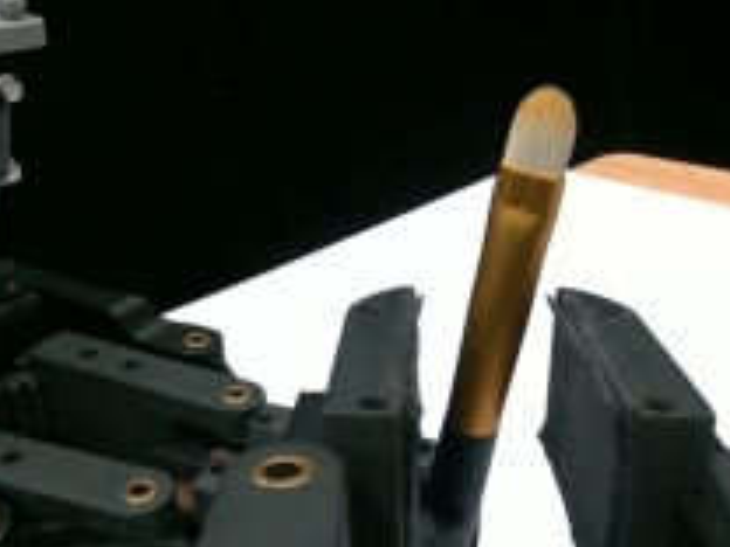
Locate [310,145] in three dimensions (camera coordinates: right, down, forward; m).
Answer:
(-0.082, -0.201, 1.234)

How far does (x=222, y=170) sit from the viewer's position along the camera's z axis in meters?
1.15

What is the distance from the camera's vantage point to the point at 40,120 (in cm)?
99.0

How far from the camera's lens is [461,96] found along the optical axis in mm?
1381

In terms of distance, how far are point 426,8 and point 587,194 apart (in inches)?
32.86

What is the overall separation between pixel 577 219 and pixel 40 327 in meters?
0.42

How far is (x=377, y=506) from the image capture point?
7.4cm

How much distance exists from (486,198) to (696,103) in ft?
3.32

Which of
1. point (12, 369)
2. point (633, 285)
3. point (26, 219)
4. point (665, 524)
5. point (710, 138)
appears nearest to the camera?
point (665, 524)

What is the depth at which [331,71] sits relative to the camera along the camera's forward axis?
1224 millimetres

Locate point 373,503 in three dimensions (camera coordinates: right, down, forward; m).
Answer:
(0.001, 0.023, 0.074)

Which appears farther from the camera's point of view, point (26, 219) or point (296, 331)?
point (26, 219)

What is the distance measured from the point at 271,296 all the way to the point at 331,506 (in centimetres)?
44.8

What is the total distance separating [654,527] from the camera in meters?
0.07

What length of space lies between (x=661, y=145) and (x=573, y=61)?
0.25 m

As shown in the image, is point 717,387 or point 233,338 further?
point 233,338

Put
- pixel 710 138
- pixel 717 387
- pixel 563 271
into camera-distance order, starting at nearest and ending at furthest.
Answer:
pixel 717 387, pixel 563 271, pixel 710 138

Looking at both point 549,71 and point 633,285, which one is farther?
point 549,71

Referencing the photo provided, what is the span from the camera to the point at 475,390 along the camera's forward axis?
9.5 centimetres

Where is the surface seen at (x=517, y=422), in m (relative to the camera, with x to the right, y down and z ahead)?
(0.068, 0.066, 0.331)

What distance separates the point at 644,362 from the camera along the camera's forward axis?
0.08 metres

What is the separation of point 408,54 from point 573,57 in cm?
36.7

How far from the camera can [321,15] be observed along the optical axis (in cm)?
119.1
